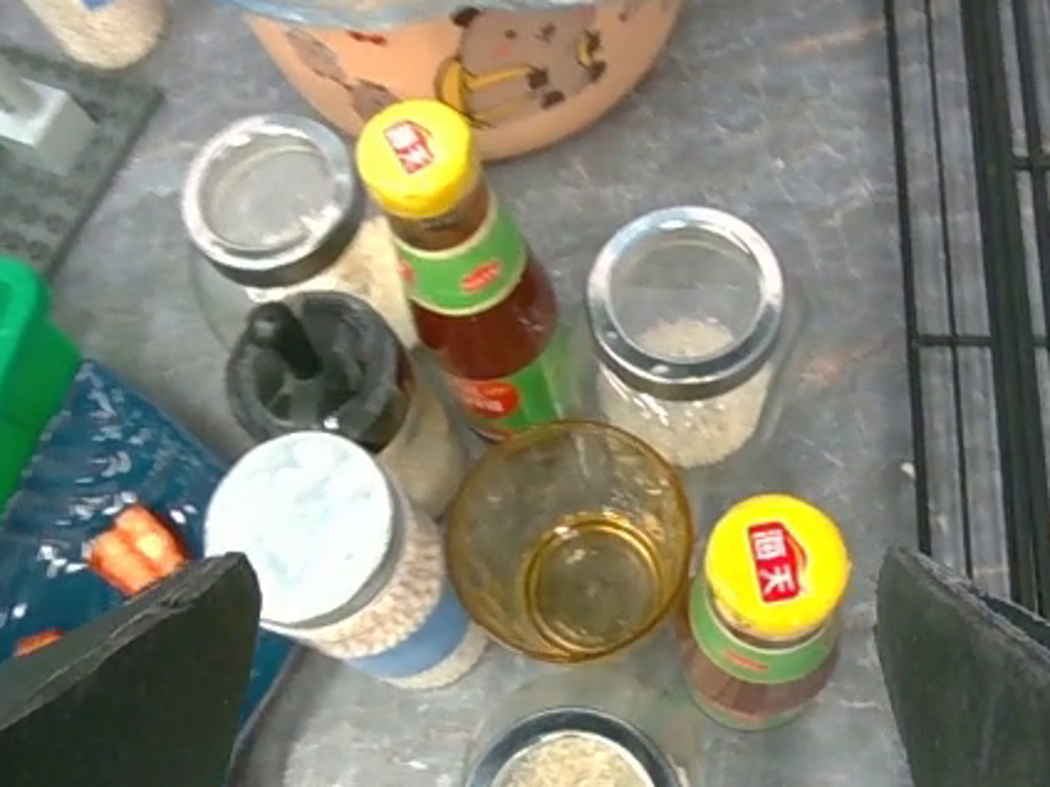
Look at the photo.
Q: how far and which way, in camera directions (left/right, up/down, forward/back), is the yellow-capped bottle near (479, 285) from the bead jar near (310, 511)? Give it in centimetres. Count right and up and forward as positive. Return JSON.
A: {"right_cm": 4.6, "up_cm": 6.9, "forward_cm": 3.0}
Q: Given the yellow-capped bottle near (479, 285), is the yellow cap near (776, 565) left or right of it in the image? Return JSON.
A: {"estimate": "right"}
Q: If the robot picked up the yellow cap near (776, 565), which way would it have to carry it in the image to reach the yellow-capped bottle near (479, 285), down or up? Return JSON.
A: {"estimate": "up"}
